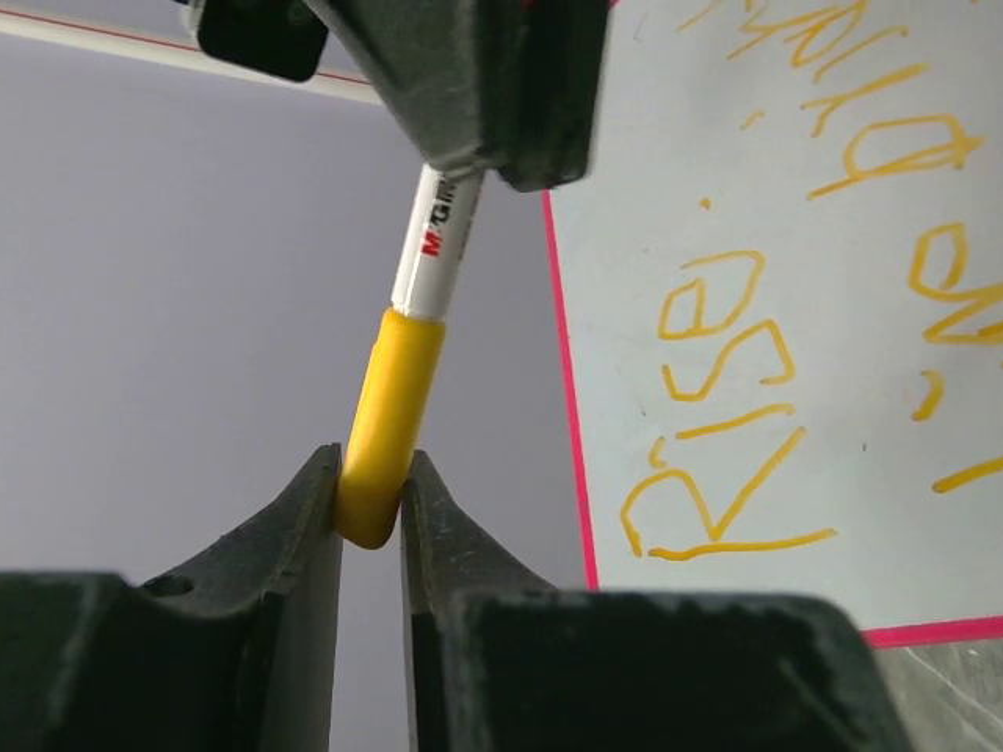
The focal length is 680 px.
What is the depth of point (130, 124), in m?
0.64
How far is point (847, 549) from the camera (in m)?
0.24
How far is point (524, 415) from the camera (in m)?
0.71
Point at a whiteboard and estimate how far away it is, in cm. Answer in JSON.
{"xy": [811, 235], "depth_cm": 29.4}
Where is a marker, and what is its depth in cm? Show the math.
Position in the image: (405, 353)
Endpoints: (374, 347), (434, 363)
Size in pixels = √((434 − 374)² + (363 − 347)²) = 62 px
Physical size ≈ 1.0 cm
Depth = focal length × physical size / size in pixels = 680 × 1.0 / 62 = 11.0 cm
